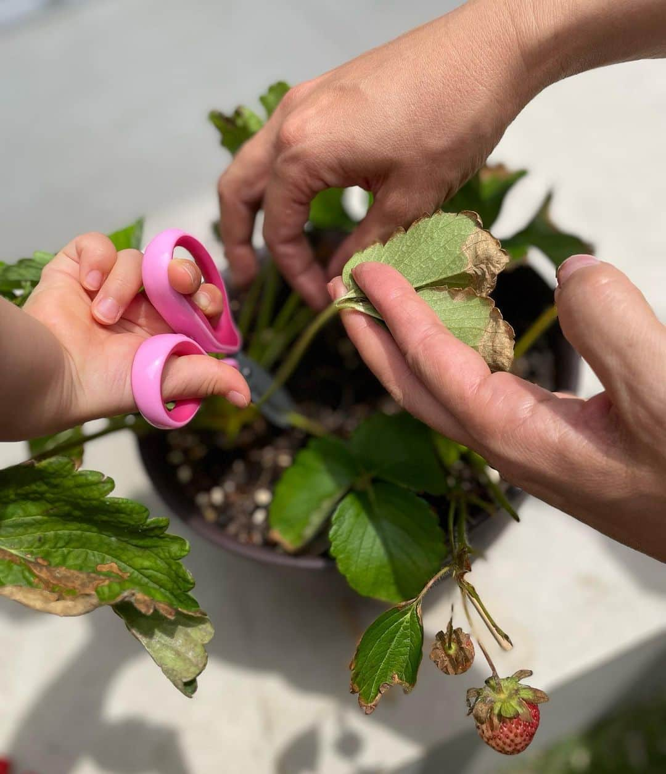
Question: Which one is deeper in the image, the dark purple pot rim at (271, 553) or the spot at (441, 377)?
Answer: dark purple pot rim at (271, 553)

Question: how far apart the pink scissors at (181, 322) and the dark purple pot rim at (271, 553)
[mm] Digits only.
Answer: 116

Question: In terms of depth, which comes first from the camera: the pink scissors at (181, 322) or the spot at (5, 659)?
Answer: pink scissors at (181, 322)

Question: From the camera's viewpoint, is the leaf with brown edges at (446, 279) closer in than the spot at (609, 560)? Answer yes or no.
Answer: Yes.

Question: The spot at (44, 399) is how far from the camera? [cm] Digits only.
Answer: 42.9

